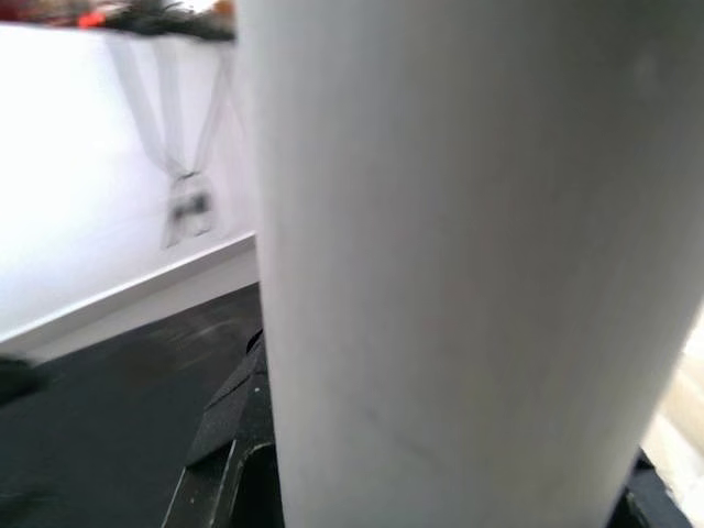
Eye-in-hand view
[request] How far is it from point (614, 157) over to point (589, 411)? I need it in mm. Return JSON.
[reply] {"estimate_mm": 30}
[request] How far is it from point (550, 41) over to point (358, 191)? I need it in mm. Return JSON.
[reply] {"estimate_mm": 21}
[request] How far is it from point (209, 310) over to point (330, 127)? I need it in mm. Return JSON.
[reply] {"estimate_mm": 386}
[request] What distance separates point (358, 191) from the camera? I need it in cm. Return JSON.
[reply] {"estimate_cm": 4.4}
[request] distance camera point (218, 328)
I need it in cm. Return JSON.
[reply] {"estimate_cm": 38.4}
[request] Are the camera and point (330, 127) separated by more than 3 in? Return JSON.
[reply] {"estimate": false}
